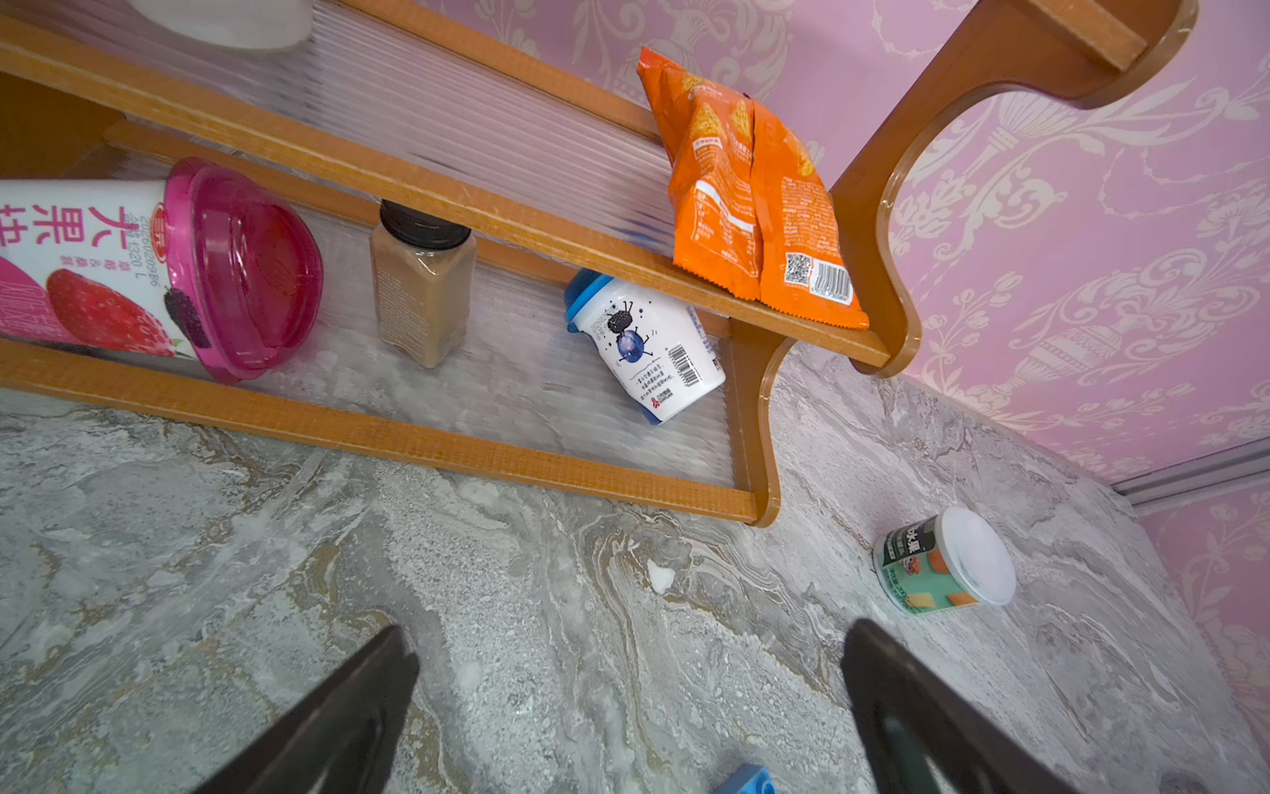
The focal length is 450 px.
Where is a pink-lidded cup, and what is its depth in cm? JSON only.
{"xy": [178, 266], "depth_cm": 19.0}
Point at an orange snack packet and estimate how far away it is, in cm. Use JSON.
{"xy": [703, 114], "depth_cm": 21.7}
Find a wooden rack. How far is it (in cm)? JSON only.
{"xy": [1078, 51], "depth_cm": 17.5}
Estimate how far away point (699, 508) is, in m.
0.312
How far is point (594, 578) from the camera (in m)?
0.281
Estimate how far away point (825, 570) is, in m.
0.358
